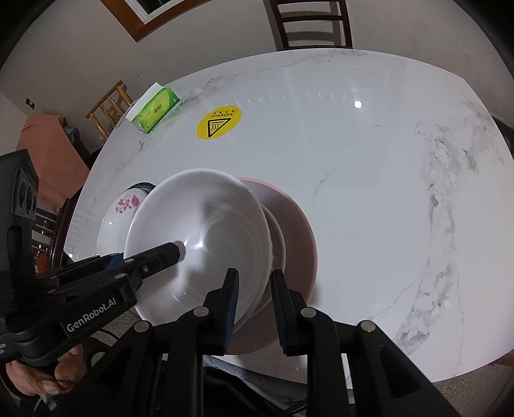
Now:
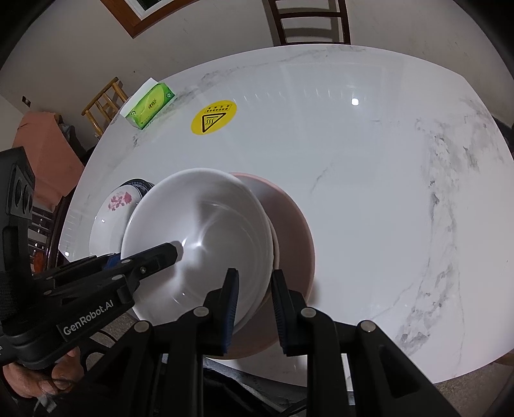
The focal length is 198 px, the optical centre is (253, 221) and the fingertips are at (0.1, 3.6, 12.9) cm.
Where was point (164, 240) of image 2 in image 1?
[167, 240]
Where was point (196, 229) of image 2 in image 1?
[198, 229]
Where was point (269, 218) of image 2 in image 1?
[275, 221]
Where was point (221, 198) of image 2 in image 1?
[223, 198]
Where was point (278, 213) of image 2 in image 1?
[281, 216]
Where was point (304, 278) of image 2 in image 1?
[306, 278]
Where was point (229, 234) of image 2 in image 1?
[231, 234]
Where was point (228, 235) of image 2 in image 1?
[230, 236]
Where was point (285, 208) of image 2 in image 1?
[288, 210]
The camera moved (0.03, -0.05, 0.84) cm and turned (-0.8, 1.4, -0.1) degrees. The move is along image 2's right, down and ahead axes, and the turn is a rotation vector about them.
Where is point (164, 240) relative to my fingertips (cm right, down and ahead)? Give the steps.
Match in image 1: (167, 240)
Lens distortion: small
Without the rotation = (167, 240) rotated by (0.8, -1.4, 0.1) degrees = (161, 237)
Parallax in x = 161 - 164 = -3 px, too small to triangulate
Estimated depth ~ 15.5 cm
Right of the camera ~ -7.6 cm
Down from the camera ~ 1.6 cm
Offset = (right, down, depth) - fingertips = (-7.6, 1.6, 15.5) - (0.1, 3.6, 12.9) = (-7.7, -2.0, 2.6) cm
Between the fingers? no
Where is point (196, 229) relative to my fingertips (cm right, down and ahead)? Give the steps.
Match in image 1: (198, 229)
Lens distortion: small
Without the rotation = (198, 229) rotated by (0.8, -1.4, 0.1) degrees = (193, 226)
Parallax in x = 193 - 196 = -3 px, too small to triangulate
Estimated depth ~ 16.5 cm
Right of the camera ~ -4.9 cm
Down from the camera ~ 0.7 cm
Offset = (right, down, depth) - fingertips = (-4.9, 0.7, 16.5) - (0.1, 3.6, 12.9) = (-5.0, -2.9, 3.6) cm
Between the fingers? no
